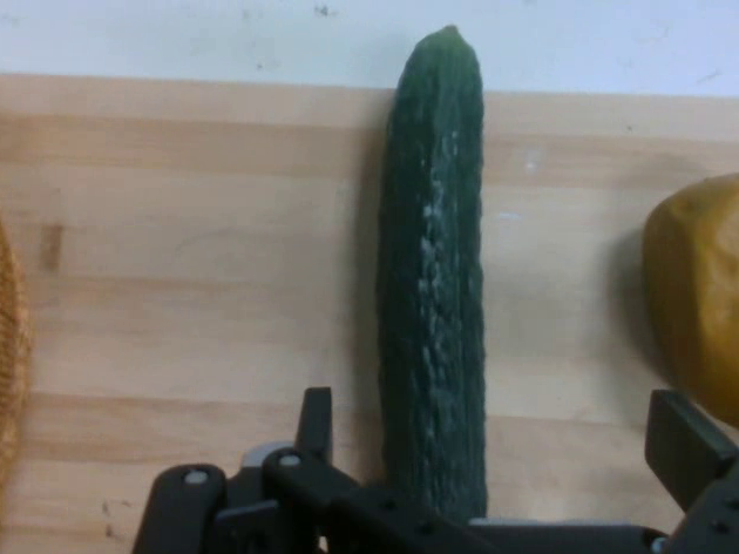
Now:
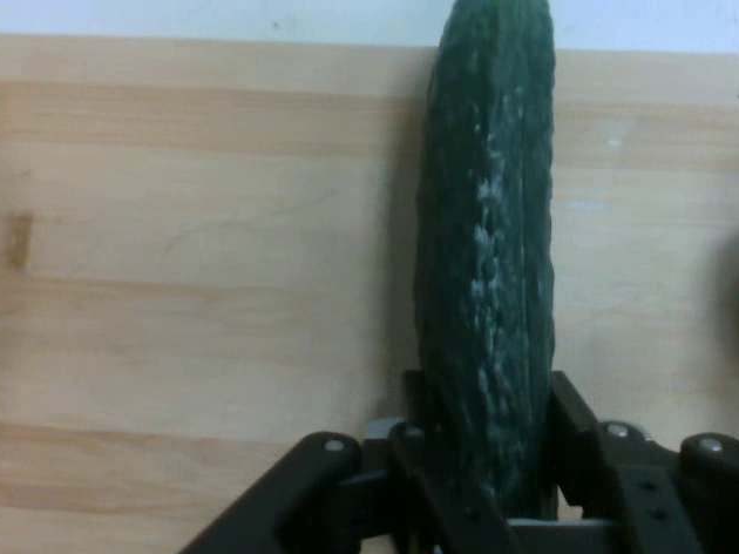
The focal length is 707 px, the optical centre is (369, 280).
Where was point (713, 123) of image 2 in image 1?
[608, 150]
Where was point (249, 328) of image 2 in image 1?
[244, 314]
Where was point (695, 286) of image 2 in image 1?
[592, 277]
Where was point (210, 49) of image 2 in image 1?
[208, 89]
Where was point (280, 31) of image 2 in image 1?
[265, 74]
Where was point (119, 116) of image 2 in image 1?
[133, 144]
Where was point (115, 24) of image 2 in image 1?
[128, 67]
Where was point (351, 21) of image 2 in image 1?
[322, 67]
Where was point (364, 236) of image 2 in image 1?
[335, 240]
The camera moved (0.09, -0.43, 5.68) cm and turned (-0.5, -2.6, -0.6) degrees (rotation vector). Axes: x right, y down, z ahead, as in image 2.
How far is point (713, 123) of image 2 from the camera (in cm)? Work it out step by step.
Same point in image 1: (608, 150)
Lens distortion: small
With the camera's turn undone = (608, 150) rotated by (0.5, 2.6, 0.6) degrees = (646, 144)
Disparity in x = 646 - 713 = -67 px
Pixels from centre = 646 - 369 = 277 px
Depth = (focal length × move right - pixels from centre × move ahead) / disparity = (707 × 0.09 - 277 × 5.68) / (-67) = (63.63 - 1573.36) / (-67) = -1509.73 / (-67) = 22.5 cm
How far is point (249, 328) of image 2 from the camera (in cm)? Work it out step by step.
Same point in image 1: (244, 314)
Lens distortion: small
With the camera's turn undone = (244, 314) rotated by (0.5, 2.6, 0.6) degrees = (277, 306)
Disparity in x = 277 - 249 = 28 px
Pixels from centre = 277 - 369 = -92 px
Depth = (focal length × move right - pixels from centre × move ahead) / disparity = (707 × 0.09 - (-92) × 5.68) / 28 = (63.63 - (-522.56)) / 28 = 586.19 / 28 = 20.9 cm
